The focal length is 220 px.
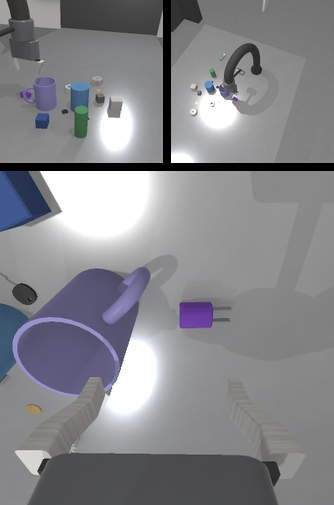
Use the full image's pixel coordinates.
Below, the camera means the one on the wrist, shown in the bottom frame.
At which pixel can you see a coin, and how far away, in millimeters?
(33, 409), 330 millimeters

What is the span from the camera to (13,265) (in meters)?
0.211

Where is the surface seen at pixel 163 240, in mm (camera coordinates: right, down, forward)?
(-3, -83, 193)

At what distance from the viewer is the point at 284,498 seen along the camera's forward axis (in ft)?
1.587

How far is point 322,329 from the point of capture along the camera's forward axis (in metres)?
0.236

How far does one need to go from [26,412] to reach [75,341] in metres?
0.203

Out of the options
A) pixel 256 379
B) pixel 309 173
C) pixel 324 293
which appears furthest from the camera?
pixel 256 379

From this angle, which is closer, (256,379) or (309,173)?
(309,173)

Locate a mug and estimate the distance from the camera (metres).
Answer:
[73,347], 0.211 metres

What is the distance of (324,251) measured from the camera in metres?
0.191

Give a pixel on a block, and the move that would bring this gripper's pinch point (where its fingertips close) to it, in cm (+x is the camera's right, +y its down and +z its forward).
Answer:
(7,198), offset (-10.5, -12.3, 1.3)

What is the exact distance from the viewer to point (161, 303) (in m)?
0.227

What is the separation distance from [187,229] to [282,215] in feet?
0.250

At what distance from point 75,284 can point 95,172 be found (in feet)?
0.274

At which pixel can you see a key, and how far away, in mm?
(18, 289), 222 mm

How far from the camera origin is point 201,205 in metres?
0.176

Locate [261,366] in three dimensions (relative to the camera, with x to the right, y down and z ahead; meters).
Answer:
(0.115, 0.036, 0.270)

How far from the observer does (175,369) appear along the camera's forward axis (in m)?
0.277

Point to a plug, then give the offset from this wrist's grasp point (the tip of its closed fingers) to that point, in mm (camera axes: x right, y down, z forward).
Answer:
[199, 314], offset (32, -52, 69)

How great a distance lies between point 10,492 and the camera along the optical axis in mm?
510

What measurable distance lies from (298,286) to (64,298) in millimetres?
203
